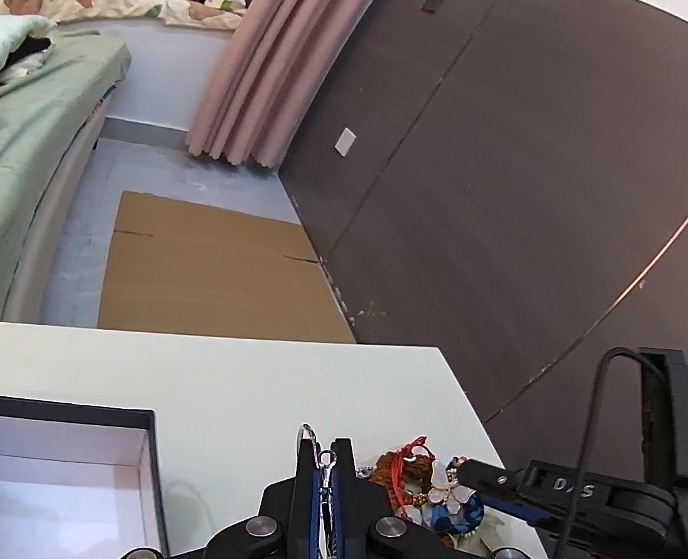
Input: Is the floor @ column 75, row 264 less than 200 cm away from where the picture was taken?
Output: yes
Input: How far is the pink curtain @ column 269, row 52 to the dark wall panel @ column 540, row 165? Roughly is fine.
Output: about 109 cm
Input: Report the depth value at the spot at pixel column 186, row 81. Roughly is fine.
Output: about 137 cm
Input: Report the depth value at the dark wall panel @ column 540, row 165. Roughly is fine.
Output: about 71 cm
Input: Estimate the camera's range to the spot at pixel column 286, row 25. Roughly is fine.
Output: about 123 cm
